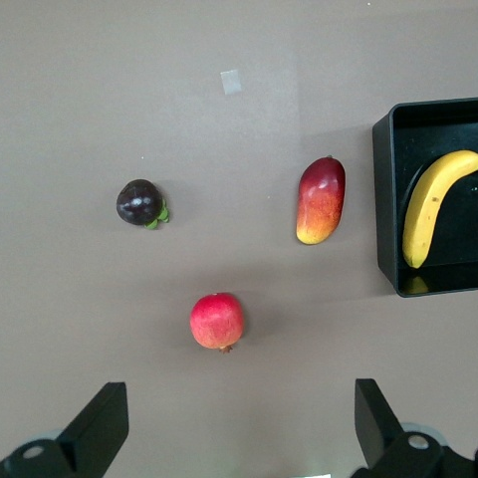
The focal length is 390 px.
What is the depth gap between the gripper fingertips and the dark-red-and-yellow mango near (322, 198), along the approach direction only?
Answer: 14.1 inches
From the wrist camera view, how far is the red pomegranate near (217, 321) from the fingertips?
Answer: 14.4 inches
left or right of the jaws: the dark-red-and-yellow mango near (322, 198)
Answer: right
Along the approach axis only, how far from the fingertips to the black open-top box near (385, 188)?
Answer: 14.0 inches
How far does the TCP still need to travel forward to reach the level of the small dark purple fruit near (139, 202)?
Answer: 13.5 inches
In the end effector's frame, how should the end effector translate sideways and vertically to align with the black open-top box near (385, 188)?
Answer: 6.5 inches right; 4.1 inches up
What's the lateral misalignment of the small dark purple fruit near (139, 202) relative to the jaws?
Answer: 6.2 inches left
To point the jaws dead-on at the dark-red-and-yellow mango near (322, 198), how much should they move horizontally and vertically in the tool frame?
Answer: 3.2 inches right; 3.6 inches up
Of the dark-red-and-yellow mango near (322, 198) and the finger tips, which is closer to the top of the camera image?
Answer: the dark-red-and-yellow mango near (322, 198)
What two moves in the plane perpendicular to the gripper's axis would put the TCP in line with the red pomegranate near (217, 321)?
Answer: 2.3 inches left; 2.9 inches down
